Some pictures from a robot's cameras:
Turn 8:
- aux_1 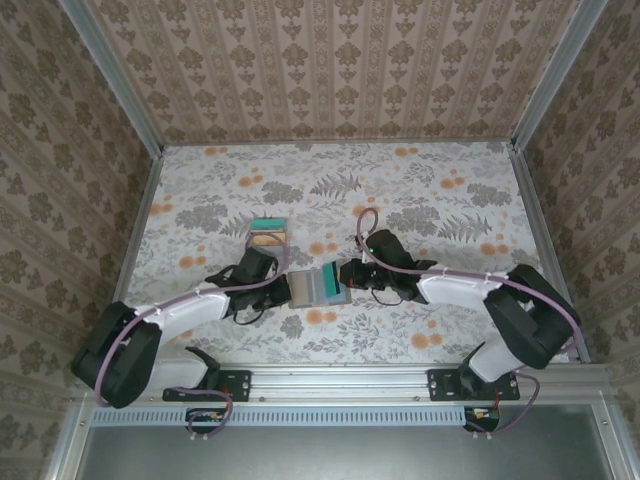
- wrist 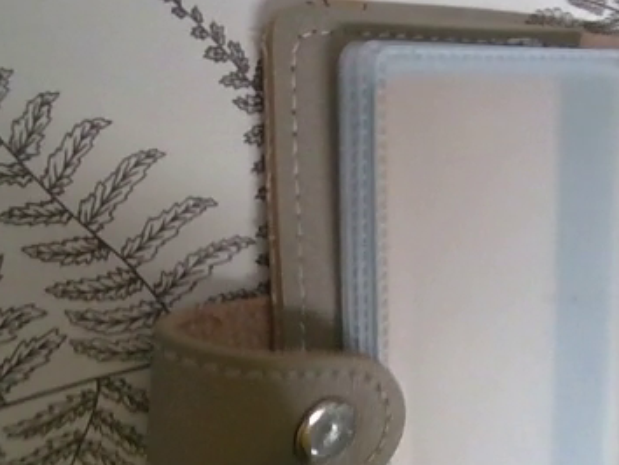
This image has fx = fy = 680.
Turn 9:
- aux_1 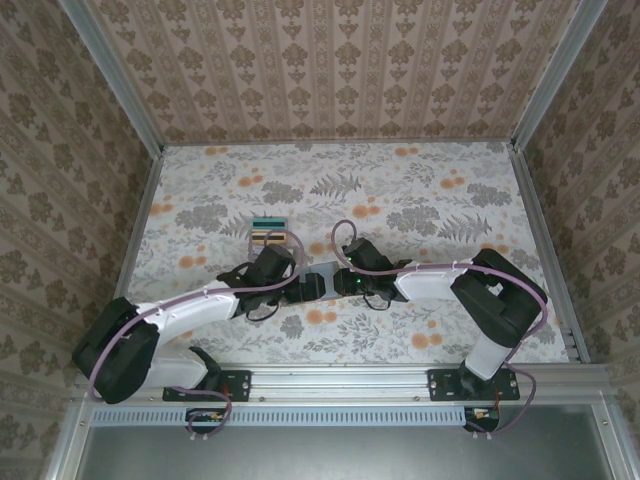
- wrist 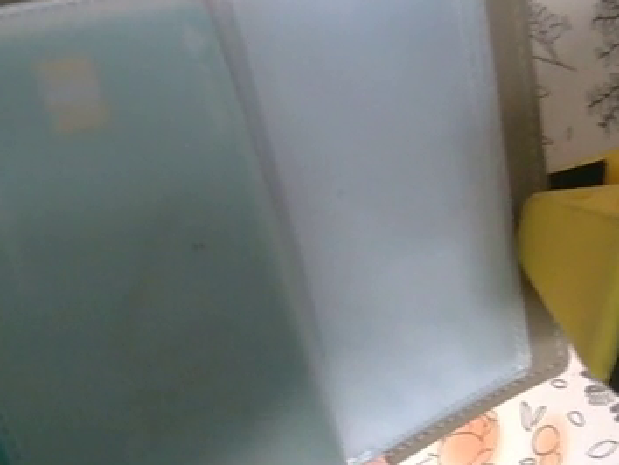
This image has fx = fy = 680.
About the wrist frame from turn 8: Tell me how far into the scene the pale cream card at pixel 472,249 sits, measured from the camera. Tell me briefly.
10.6 cm from the camera.

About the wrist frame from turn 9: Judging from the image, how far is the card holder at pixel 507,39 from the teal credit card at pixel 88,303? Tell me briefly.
Straight line: 11.0 cm.

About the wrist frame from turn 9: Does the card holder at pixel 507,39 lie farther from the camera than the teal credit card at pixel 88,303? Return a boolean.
true

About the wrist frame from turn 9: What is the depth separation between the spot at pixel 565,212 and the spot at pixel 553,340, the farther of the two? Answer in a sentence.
It's 2.3 cm deeper.

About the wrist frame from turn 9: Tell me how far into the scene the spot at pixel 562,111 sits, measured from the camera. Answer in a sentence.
Its depth is about 17.3 cm.

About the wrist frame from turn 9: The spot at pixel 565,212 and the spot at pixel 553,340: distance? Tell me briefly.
Approximately 3.8 cm.

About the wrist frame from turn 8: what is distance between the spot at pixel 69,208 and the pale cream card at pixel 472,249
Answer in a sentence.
It comes to 5.9 cm.

